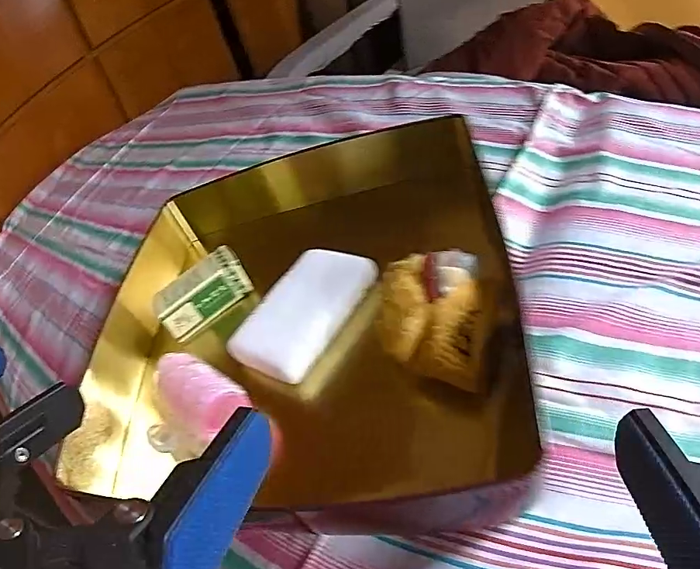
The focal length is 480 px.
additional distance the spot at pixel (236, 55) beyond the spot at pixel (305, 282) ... 92.2cm
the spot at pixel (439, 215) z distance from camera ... 34.5cm
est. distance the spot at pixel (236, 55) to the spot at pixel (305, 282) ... 117.1cm
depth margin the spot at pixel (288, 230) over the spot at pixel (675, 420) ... 21.0cm
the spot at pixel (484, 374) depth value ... 22.4cm
